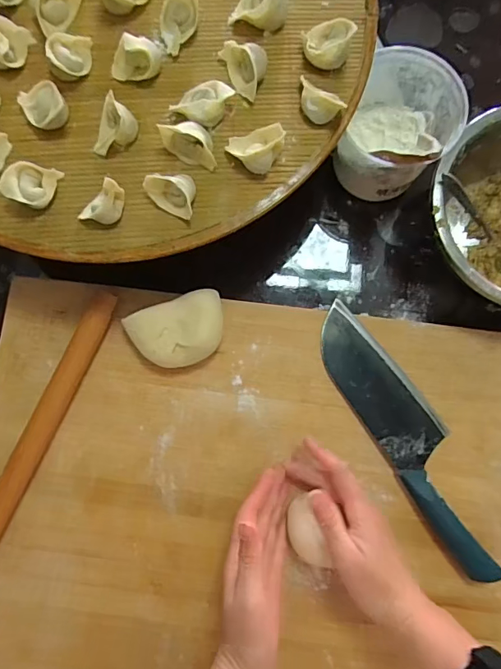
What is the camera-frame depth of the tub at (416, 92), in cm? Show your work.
Edge pixels: (434, 54), (373, 202)
Physical span across the view ≈ 16.0 cm
Apparent span = √((434 - 373)² + (202 - 54)²) = 160 px
Focal length ≈ 480 px
Distance = focal length × physical span / apparent span = 480 × 16.0 / 160 = 48.0 cm
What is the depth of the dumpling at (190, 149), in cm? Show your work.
Edge pixels: (157, 124), (216, 167)
Physical span across the view ≈ 5.9 cm
Apparent span = √((216 - 157)² + (167 - 124)²) = 73 px
Distance = focal length × physical span / apparent span = 480 × 5.9 / 73 = 38.8 cm
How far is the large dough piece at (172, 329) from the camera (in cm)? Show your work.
Edge pixels: (127, 337), (221, 303)
Physical span across the view ≈ 9.7 cm
Apparent span = √((221 - 127)² + (337 - 303)²) = 100 px
Distance = focal length × physical span / apparent span = 480 × 9.7 / 100 = 46.6 cm
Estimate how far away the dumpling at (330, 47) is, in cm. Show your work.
Edge pixels: (302, 39), (353, 39)
Physical span across the view ≈ 4.2 cm
Apparent span = 353 - 302 = 51 px
Distance = focal length × physical span / apparent span = 480 × 4.2 / 51 = 39.5 cm
